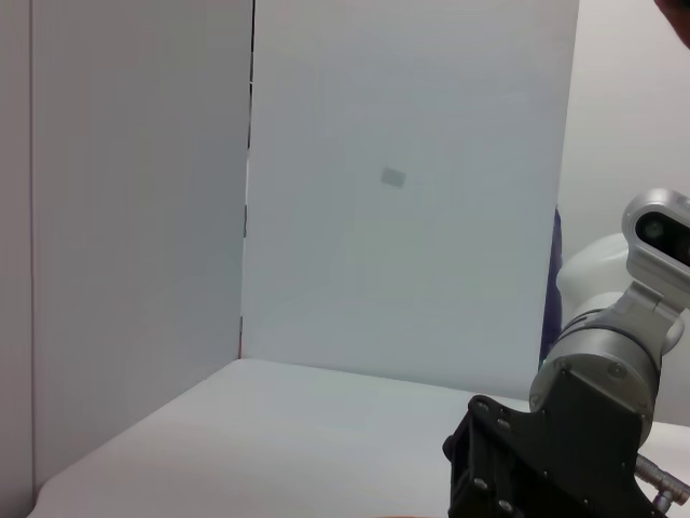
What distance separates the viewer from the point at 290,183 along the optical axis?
36.61 inches

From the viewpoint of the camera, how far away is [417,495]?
60.2 centimetres

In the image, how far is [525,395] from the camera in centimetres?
88.0

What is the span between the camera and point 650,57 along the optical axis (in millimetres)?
1273

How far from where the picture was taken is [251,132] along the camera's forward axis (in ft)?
3.067

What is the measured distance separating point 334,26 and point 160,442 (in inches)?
22.47

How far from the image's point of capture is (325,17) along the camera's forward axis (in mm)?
887

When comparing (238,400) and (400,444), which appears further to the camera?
(238,400)

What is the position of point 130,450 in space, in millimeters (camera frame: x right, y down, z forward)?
(-205, 187, 655)

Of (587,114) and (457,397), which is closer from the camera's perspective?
(457,397)

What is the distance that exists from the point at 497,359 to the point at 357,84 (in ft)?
1.364

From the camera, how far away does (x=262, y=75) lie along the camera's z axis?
920 mm

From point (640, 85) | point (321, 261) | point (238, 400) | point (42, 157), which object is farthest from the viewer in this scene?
point (640, 85)

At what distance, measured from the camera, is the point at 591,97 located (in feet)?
4.316

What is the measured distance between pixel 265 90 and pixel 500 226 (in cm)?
37.3

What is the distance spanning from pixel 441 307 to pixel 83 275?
18.79 inches

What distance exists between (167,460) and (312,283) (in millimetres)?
364

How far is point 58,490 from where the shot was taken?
56.9cm

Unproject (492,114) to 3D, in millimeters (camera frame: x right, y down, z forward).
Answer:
(198, -188, 846)

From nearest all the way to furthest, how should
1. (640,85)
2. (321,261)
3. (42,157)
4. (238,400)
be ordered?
1. (42,157)
2. (238,400)
3. (321,261)
4. (640,85)

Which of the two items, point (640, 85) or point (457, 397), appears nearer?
point (457, 397)

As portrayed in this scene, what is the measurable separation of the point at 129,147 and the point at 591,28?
3.350 feet

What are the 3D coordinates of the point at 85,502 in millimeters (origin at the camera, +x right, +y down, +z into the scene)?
(-211, 201, 555)
